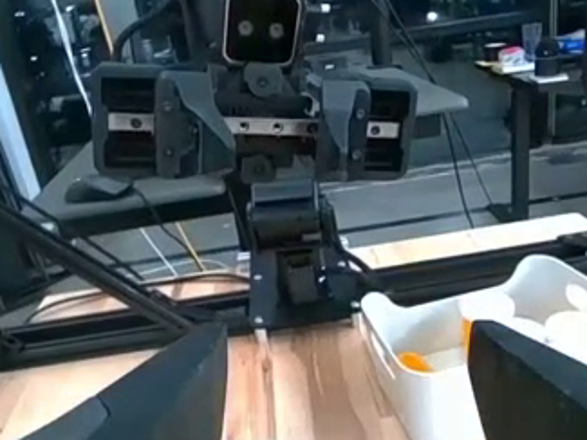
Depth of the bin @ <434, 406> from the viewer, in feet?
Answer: 1.4
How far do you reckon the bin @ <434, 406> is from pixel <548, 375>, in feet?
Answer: 1.2
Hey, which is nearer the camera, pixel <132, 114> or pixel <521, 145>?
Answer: pixel <132, 114>
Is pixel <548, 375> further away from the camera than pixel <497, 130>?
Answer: No
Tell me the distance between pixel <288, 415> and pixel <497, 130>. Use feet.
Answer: 10.7
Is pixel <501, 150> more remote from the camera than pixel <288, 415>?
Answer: Yes
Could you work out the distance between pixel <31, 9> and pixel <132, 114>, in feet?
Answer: 11.7
